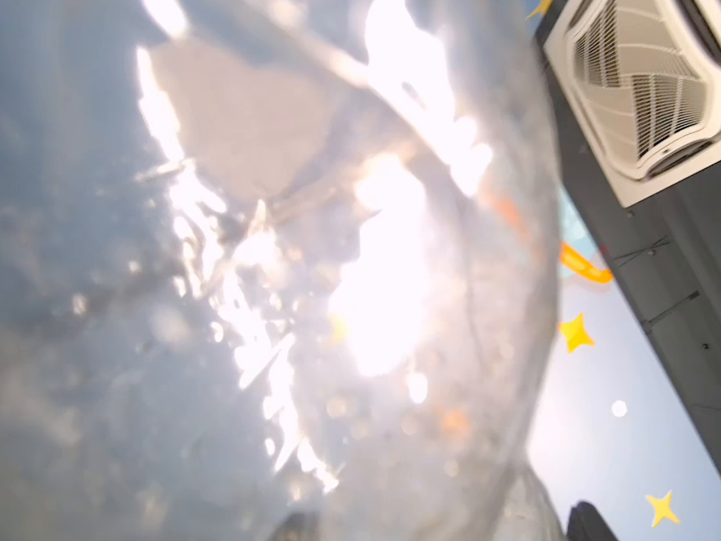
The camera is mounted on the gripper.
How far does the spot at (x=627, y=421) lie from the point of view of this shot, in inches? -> approx. 23.0 inches
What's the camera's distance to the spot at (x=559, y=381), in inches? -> approx. 23.2 inches
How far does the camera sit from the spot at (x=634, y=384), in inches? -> approx. 23.2 inches
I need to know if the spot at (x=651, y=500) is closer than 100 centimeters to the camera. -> yep
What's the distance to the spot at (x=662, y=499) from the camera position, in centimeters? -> approx. 57.7 centimeters
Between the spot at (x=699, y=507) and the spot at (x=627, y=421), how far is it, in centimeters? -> approx. 16.5 centimeters
